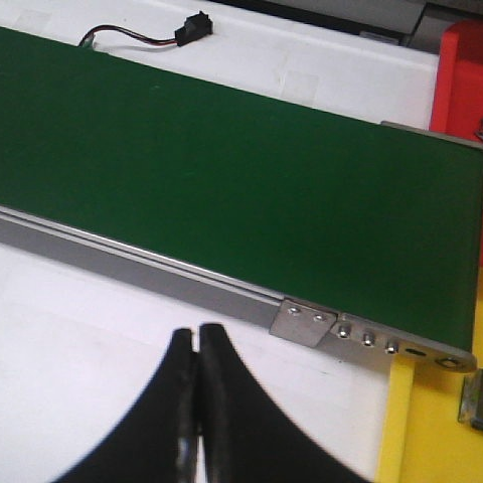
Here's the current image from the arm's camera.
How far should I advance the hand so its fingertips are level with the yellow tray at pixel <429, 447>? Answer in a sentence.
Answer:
Along where the gripper points, the separation between its tips and the yellow tray at pixel <429, 447> is 6.1in.
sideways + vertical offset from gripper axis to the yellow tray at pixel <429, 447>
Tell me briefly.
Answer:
Shift 5.8in right and 6.8in down.
